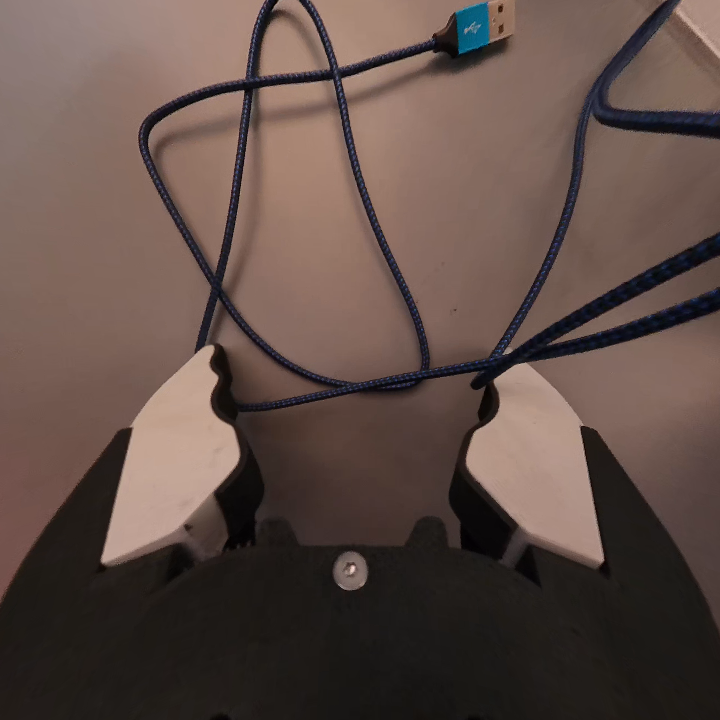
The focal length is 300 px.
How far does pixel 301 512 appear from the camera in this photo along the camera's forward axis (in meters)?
0.142

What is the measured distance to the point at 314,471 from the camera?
0.141 meters

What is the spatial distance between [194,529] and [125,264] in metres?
0.131

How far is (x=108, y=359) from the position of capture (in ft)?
0.453

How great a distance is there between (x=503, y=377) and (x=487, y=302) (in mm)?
53

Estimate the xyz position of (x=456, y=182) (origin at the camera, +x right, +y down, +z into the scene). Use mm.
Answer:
(44, -81, 138)

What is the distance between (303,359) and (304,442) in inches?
1.52

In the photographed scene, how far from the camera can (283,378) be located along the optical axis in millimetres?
140

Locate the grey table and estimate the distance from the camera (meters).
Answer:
(487, 218), 0.139 meters

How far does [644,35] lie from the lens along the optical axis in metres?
0.133

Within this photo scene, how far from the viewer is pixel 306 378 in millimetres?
140

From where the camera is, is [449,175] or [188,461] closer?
[188,461]

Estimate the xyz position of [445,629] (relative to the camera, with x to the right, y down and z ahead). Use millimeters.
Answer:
(12, 39, 44)

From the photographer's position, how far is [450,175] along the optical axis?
0.138 m

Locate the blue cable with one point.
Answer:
[350, 163]

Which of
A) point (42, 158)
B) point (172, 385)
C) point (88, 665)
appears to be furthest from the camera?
point (42, 158)

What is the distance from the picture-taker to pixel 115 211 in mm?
136

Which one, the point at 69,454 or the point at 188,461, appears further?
the point at 69,454
